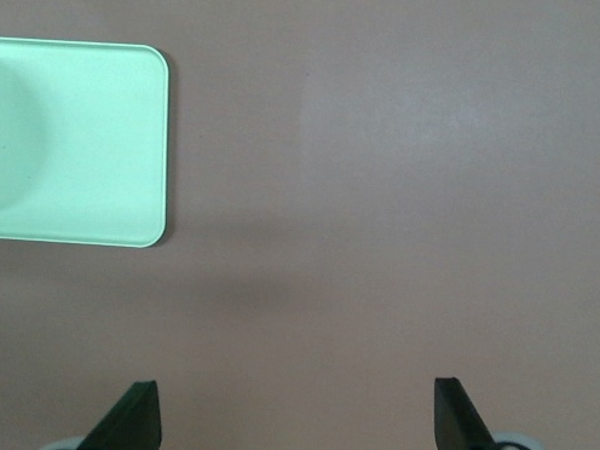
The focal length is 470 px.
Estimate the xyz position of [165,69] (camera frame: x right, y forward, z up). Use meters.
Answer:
(-0.175, 0.614, 0.202)

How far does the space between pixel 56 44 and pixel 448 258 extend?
591 mm

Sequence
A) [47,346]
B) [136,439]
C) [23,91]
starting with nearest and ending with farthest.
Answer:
[136,439] < [23,91] < [47,346]

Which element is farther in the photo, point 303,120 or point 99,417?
point 99,417

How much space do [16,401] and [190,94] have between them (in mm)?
506

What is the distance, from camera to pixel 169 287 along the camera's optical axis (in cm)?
65.7

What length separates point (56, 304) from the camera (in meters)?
0.674

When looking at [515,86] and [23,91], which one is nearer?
[515,86]

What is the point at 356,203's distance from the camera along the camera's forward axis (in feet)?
2.035

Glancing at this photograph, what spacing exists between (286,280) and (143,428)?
50.2 centimetres

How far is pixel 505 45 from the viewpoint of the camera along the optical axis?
577 mm

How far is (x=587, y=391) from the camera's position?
0.625m

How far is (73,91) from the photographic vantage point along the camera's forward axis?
0.632 metres

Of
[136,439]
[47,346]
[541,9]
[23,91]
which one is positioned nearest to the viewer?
[136,439]

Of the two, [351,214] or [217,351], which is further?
[217,351]

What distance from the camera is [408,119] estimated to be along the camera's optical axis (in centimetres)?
60.0

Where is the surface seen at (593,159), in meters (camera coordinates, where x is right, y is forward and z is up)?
(0.384, 0.585, 0.086)

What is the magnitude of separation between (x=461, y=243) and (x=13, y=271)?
0.618 meters

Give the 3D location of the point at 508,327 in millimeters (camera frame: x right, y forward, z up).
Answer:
(285, 623, -140)

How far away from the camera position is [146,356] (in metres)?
0.673

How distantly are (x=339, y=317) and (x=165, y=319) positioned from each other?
24.2 cm

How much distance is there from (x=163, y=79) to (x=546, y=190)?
20.60 inches

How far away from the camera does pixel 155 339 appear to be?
0.669 meters
